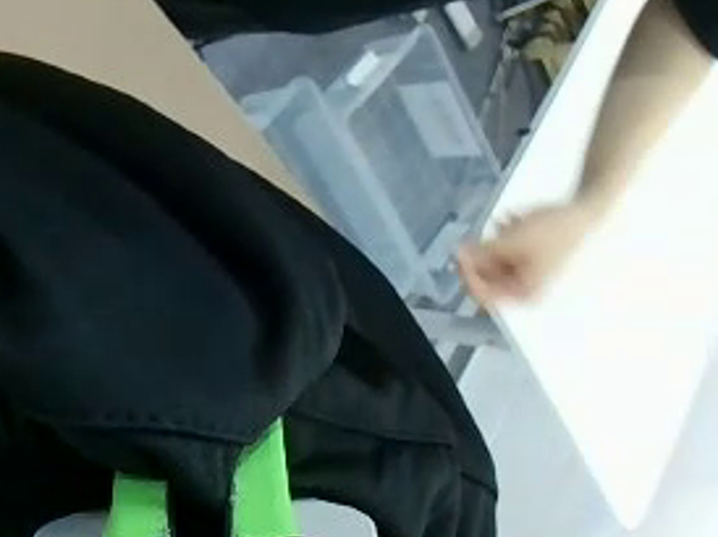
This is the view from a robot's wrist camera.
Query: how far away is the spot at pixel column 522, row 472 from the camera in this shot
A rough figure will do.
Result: That's 2.1 m.
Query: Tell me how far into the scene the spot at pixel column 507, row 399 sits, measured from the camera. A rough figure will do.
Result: 2.2 m or so.
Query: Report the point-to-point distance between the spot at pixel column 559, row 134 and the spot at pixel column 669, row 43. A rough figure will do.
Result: Best guess: 0.3 m.
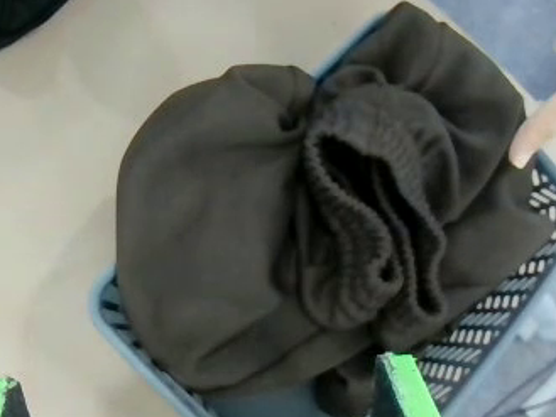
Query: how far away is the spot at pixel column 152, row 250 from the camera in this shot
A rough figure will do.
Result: That's 0.4 m.
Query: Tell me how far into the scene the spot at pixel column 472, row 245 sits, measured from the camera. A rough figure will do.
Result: 0.4 m or so.
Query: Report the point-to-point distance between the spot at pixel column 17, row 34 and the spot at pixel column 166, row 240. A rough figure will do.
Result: Best guess: 0.3 m.
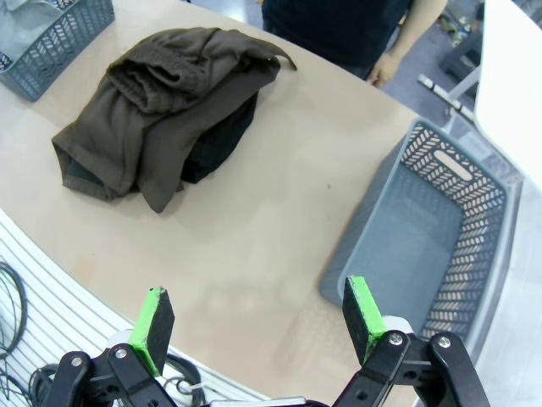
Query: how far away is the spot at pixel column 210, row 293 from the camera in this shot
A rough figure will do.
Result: That's 0.4 m.
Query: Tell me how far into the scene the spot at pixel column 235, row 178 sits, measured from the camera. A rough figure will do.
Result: 0.5 m or so.
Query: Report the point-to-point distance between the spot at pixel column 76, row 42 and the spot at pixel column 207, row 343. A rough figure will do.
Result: Best guess: 0.6 m.
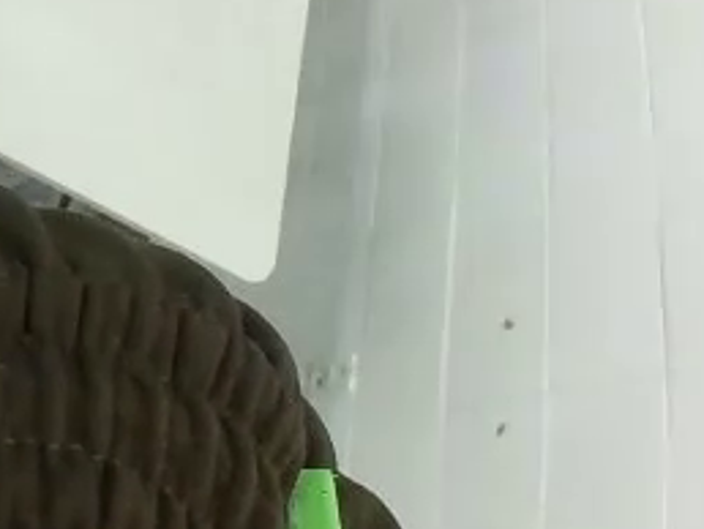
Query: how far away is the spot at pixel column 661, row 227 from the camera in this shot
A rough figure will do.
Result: That's 1.3 m.
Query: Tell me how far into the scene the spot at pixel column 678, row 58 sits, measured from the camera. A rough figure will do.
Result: 1.4 m or so.
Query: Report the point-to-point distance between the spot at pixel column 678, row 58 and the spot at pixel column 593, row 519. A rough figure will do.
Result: Best guess: 0.7 m.
